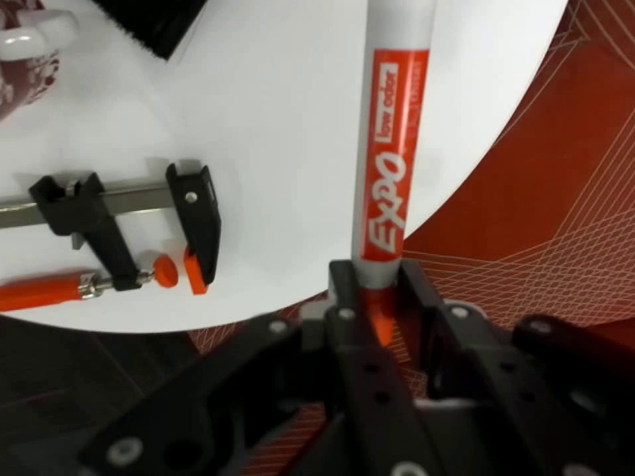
The front-to-back separation from pixel column 241, row 409 back to the marker at column 393, row 158 is 4 cm.
As for pixel column 77, row 420 and pixel column 544, row 133, the farther away is pixel column 77, row 420.
Between pixel column 338, row 365 and pixel column 498, row 257, the nearer to the camera turns out to be pixel column 338, row 365.
Looking through the camera, pixel column 481, row 305 is about 81 cm away.
